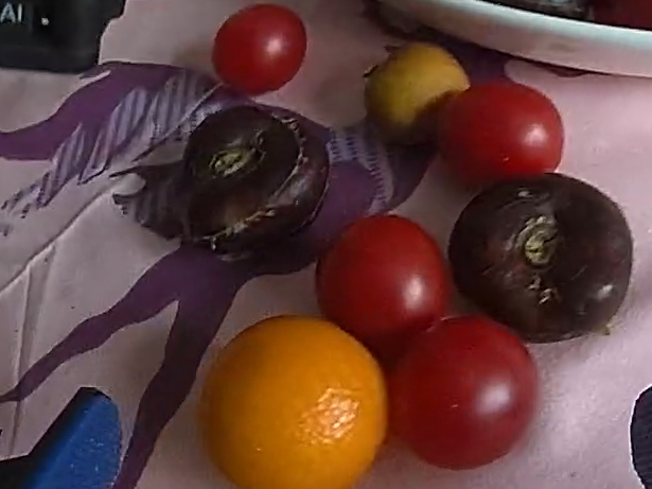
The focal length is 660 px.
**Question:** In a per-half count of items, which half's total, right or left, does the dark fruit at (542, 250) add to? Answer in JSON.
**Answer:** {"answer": "right"}

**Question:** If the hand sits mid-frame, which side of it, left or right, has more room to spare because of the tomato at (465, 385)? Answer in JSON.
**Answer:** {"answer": "left"}

